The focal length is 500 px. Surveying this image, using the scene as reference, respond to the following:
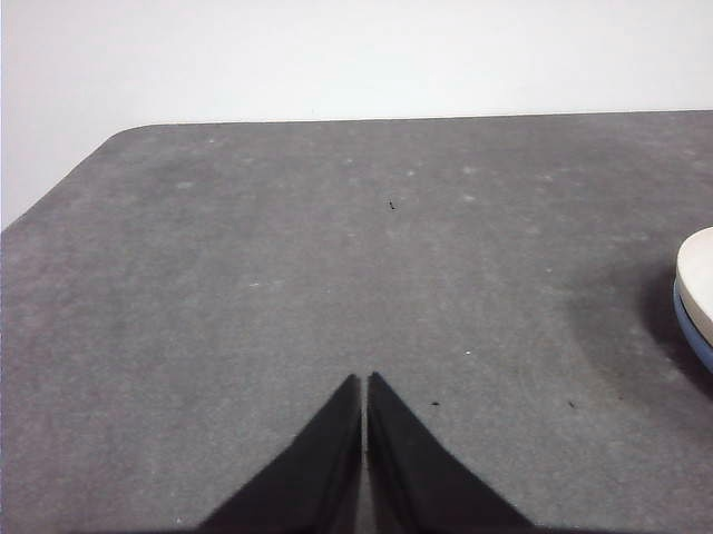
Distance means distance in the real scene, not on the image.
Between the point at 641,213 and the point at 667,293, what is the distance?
13.2cm

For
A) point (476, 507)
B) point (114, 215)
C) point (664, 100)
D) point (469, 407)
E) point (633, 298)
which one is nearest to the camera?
point (476, 507)

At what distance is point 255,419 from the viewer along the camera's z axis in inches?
10.39

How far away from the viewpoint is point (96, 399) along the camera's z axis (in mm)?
277

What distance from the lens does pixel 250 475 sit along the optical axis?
0.236 metres

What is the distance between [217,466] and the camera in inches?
9.47

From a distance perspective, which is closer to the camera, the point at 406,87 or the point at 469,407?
the point at 469,407

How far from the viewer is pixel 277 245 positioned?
16.41 inches

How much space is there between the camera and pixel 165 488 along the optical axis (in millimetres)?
231

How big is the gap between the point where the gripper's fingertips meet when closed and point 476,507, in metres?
0.055

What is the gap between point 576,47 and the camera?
678 millimetres

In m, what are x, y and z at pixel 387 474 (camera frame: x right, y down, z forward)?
(0.004, 0.036, 0.088)

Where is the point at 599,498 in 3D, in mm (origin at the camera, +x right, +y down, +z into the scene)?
(104, 103, 226)

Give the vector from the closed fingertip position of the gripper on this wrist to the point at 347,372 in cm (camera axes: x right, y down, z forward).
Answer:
(-1.1, 3.1, 17.0)

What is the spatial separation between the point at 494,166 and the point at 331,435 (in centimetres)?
51.3

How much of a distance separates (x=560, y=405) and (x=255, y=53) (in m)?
0.571

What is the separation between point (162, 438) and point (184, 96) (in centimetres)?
53.9

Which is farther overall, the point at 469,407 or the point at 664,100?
the point at 664,100

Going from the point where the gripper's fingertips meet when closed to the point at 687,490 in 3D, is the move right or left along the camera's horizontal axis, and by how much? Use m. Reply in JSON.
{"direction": "right", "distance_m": 0.145}

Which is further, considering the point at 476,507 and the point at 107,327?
the point at 107,327

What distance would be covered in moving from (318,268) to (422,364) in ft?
0.414

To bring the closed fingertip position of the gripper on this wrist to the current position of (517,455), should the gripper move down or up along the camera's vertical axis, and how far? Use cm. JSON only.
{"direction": "down", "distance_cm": 6.1}

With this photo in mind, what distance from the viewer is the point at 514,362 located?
0.982ft

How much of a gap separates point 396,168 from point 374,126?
154 mm

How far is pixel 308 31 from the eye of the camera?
0.643 metres

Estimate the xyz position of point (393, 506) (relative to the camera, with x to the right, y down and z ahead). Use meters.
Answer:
(0.005, 0.040, 0.084)

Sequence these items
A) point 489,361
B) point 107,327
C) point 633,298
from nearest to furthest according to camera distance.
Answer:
point 489,361 < point 107,327 < point 633,298
